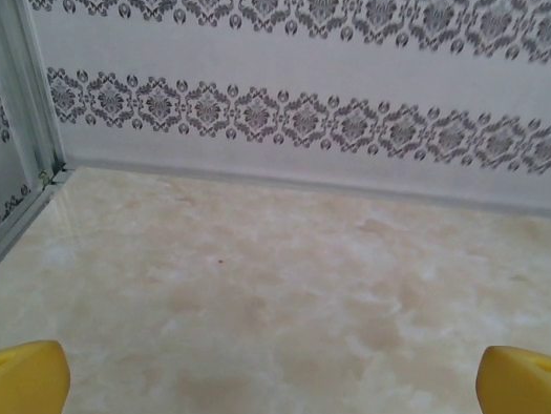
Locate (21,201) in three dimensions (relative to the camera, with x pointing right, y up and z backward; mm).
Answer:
(-311, 7, -496)

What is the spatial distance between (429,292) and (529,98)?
261 mm

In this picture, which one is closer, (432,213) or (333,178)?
(432,213)

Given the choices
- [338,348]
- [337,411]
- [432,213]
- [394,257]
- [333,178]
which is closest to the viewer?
[337,411]

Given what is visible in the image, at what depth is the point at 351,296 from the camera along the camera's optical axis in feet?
1.259

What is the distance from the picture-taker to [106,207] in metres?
0.455

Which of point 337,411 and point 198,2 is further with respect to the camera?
point 198,2

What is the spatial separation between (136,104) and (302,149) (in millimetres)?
213

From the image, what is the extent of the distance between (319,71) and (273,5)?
0.282 feet

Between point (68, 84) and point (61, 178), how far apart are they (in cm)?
11.4

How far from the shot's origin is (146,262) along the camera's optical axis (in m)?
0.396

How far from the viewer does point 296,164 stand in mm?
540

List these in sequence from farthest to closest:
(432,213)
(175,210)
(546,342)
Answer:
(432,213) → (175,210) → (546,342)

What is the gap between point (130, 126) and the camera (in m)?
0.523

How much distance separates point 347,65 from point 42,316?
392 millimetres

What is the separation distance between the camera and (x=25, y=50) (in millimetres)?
460

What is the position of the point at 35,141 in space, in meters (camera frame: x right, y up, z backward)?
(-0.302, 0.082, -0.511)

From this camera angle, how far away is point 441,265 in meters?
0.428

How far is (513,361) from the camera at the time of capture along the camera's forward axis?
82mm

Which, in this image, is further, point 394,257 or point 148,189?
point 148,189

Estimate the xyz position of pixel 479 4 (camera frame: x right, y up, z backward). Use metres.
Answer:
(0.206, 0.204, -0.420)

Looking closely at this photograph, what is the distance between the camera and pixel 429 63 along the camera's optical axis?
457mm

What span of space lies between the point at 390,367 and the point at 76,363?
0.245 meters
